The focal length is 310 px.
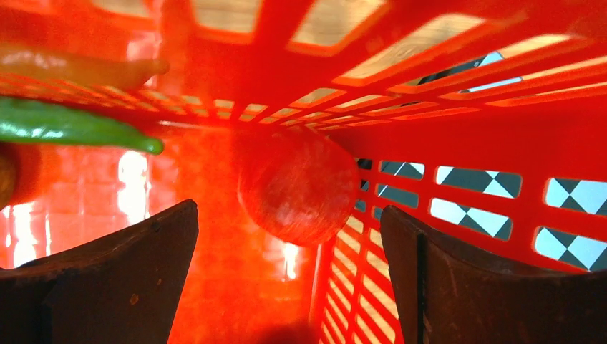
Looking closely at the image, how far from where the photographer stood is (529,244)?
0.098 m

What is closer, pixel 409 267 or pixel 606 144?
pixel 606 144

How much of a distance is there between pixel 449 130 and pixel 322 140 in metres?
0.072

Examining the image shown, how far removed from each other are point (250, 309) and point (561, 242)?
0.912 feet

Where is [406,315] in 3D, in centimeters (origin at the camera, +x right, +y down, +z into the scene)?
(3.8, 5.2, 10.9)

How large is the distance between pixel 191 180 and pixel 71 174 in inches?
3.20

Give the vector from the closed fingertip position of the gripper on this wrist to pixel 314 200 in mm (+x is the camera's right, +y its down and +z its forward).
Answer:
(14, -1, 29)

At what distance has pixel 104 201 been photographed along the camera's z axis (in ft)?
0.728

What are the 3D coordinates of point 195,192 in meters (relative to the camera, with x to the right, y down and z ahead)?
(-0.079, 0.017, 0.233)

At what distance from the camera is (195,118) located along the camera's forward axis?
0.216 metres

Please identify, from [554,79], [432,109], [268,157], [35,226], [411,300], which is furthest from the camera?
[35,226]

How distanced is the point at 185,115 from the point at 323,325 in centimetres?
20.2

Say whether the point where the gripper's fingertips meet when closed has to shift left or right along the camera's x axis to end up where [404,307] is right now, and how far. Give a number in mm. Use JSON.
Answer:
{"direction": "right", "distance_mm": 44}

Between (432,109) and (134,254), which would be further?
(432,109)

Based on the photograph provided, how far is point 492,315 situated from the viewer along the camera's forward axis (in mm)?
61

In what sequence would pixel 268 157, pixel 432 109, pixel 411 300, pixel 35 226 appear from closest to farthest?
pixel 411 300 < pixel 432 109 < pixel 268 157 < pixel 35 226

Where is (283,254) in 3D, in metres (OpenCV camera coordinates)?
(-0.014, 0.070, 0.256)

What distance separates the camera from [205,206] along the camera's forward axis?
236 millimetres

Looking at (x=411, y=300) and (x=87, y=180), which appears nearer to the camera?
(x=411, y=300)

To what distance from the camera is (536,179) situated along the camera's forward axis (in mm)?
97

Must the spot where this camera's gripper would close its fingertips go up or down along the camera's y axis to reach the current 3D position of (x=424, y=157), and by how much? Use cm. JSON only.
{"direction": "up", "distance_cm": 2.4}

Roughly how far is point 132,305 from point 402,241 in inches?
3.63

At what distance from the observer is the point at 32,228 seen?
8.48 inches

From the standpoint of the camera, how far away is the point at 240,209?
242 mm

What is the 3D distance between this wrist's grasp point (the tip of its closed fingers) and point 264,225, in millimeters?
44

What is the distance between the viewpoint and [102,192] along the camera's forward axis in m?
0.220
